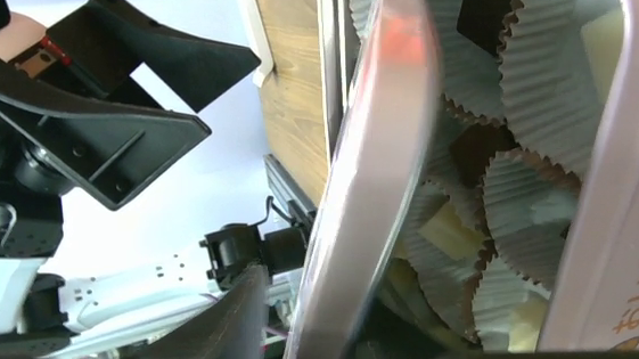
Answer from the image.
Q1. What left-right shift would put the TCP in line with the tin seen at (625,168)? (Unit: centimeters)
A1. My estimate is 6.6 centimeters to the right.

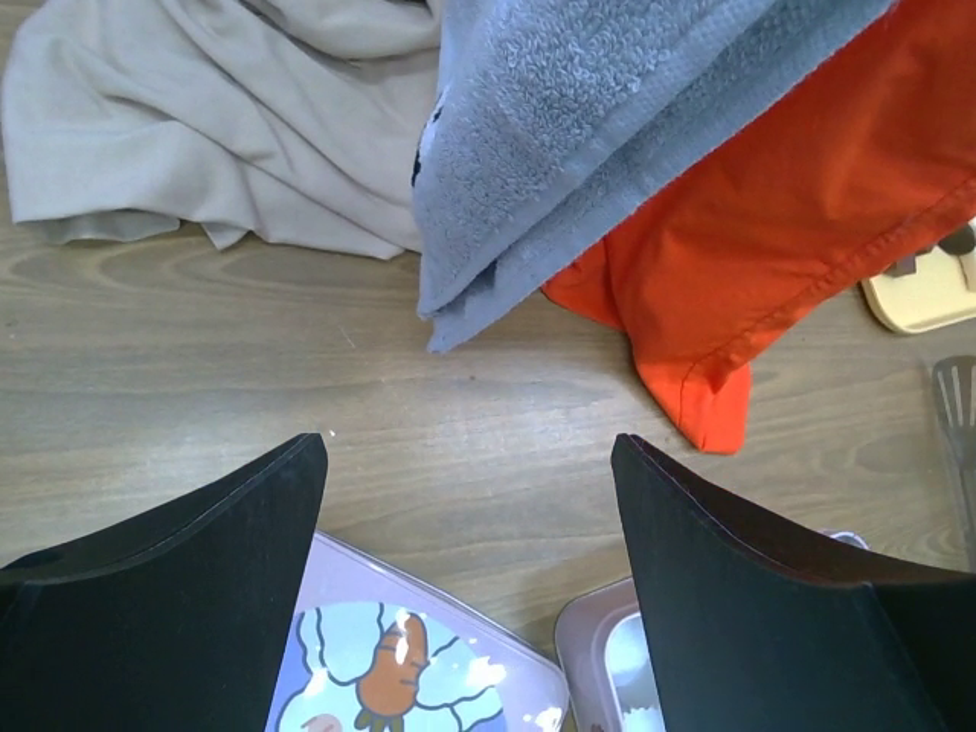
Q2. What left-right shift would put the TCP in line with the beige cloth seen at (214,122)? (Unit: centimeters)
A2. My estimate is 13.4 centimeters to the left.

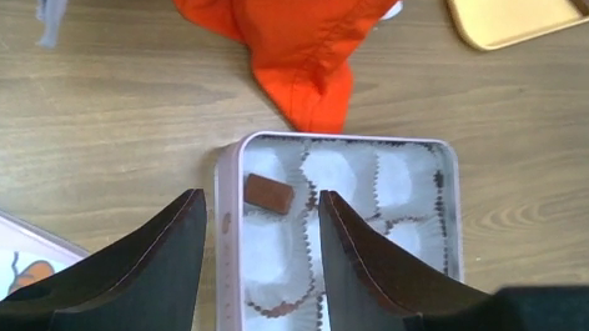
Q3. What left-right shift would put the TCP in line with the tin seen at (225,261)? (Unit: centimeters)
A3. My estimate is 3.3 centimeters to the left.

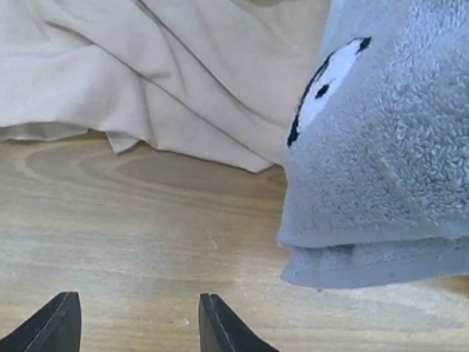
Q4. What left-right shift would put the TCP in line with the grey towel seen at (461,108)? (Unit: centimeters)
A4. My estimate is 5.8 centimeters to the right.

